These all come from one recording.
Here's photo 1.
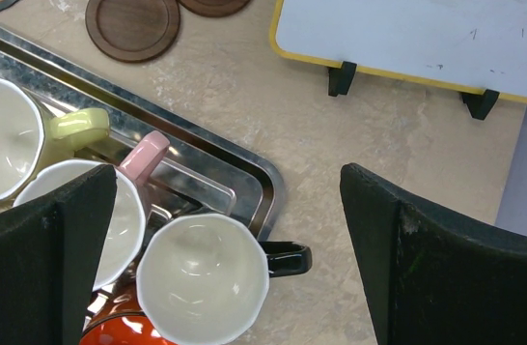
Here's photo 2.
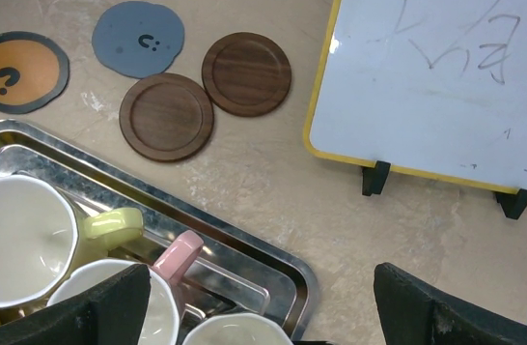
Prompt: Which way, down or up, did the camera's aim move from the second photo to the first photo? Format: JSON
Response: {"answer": "down"}

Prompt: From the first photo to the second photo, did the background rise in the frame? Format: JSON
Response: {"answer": "no"}

